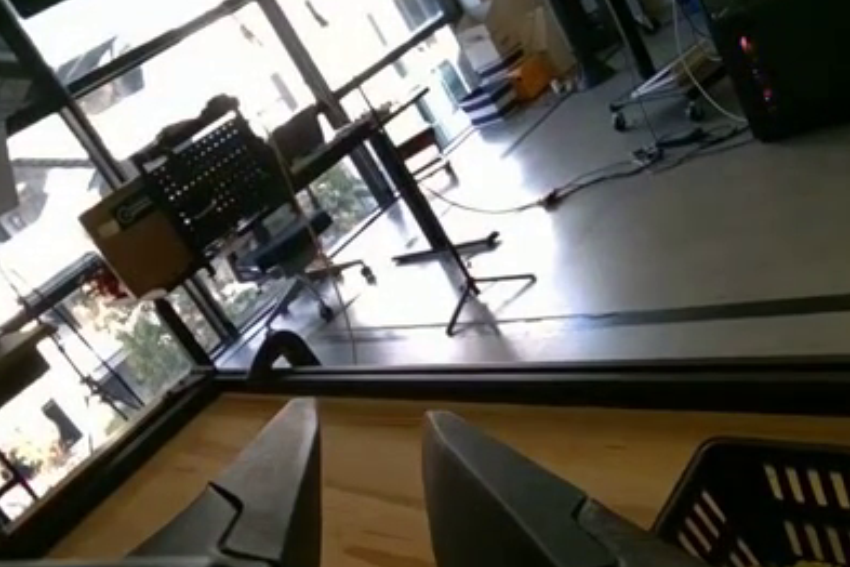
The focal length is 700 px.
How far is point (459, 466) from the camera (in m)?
0.086
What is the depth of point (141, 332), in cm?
357.0
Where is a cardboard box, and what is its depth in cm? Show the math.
Location: (133, 234)
Edges: (108, 198), (171, 289)
Size in the image = sqrt((171 - 108)^2 + (289 - 198)^2) = 111 px
True size ≈ 38.6 cm
Depth = focal length * true size / size in the image = 700 * 38.6 / 111 = 243.4 cm
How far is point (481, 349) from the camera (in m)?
2.495
